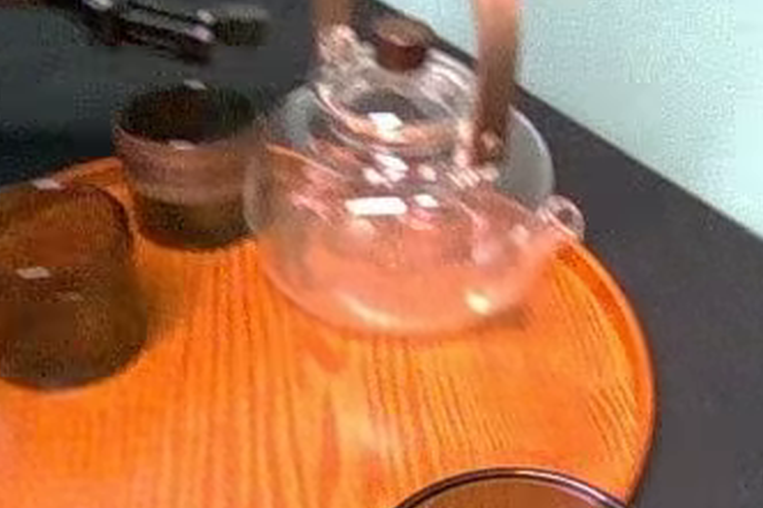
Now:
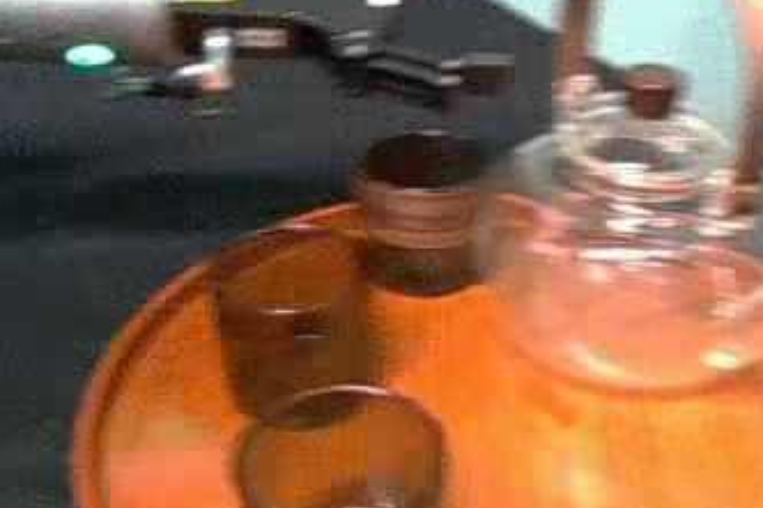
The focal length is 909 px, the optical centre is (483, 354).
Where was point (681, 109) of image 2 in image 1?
[436, 60]
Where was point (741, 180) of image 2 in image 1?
[484, 133]
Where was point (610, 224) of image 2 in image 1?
[368, 175]
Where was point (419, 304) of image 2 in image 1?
[191, 258]
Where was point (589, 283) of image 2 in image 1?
[352, 233]
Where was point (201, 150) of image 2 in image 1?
out of view
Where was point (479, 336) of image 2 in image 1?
[253, 290]
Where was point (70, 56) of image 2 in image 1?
out of view
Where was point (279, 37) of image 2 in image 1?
out of view
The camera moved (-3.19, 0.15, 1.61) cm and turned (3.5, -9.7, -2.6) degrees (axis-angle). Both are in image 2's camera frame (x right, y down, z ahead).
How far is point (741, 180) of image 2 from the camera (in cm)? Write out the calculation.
Match in image 1: (484, 133)
Lens distortion: small
With the camera's turn undone = (484, 133) rotated by (-3.5, 9.7, 2.6) degrees = (647, 192)
Shift in x = 647 - 741 = -94 px
Pixels from centre = 647 - 483 = 164 px
Depth = (focal length * move right - pixels from centre * move ahead) / shift = (909 * (-3.19) - 164 * 1.61) / (-94) = (-2899.71 - 264.04) / (-94) = -3163.75 / (-94) = 33.7 cm
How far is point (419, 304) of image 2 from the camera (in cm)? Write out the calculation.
Match in image 1: (191, 258)
Lens distortion: small
With the camera's turn undone = (191, 258) rotated by (-3.5, 9.7, 2.6) degrees = (358, 307)
Shift in x = 358 - 419 = -61 px
Pixels from centre = 358 - 483 = -125 px
Depth = (focal length * move right - pixels from centre * move ahead) / shift = (909 * (-3.19) - (-125) * 1.61) / (-61) = (-2899.71 - (-201.25)) / (-61) = -2698.46 / (-61) = 44.2 cm
